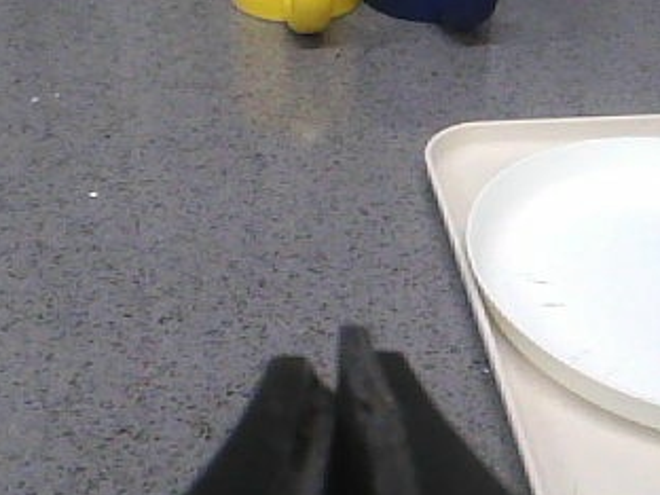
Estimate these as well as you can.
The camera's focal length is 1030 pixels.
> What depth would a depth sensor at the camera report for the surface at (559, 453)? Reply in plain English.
Seen from the camera, the surface at (559, 453) lies at a depth of 353 mm.
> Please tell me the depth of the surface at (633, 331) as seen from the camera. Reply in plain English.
The surface at (633, 331) is at a depth of 402 mm.
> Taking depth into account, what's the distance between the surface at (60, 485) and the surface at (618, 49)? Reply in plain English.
The 3D distance between the surface at (60, 485) and the surface at (618, 49) comes to 422 mm.
